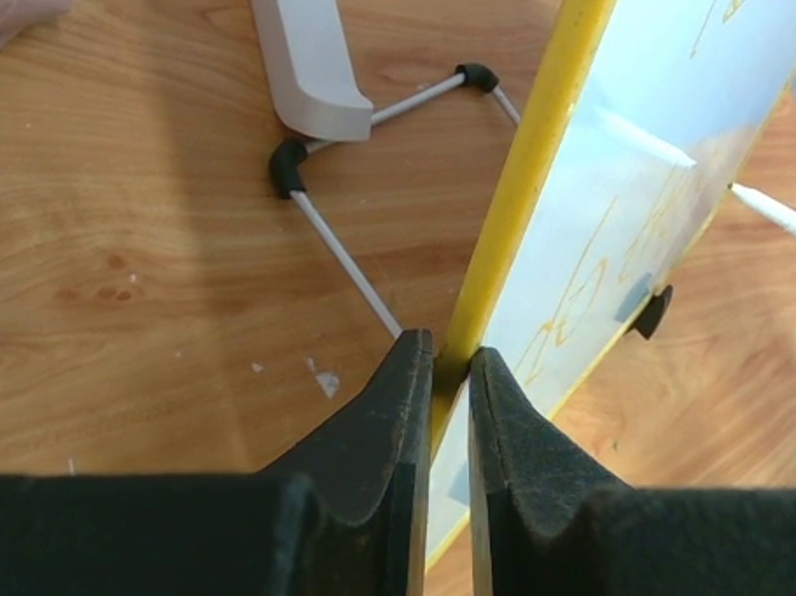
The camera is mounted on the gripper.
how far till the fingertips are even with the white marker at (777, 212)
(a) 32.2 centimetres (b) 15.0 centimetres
(b) 15.0 centimetres

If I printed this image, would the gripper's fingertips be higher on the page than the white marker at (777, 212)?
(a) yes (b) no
(b) no

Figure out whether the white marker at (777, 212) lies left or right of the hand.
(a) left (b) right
(b) right

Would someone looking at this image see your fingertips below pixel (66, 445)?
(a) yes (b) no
(b) no

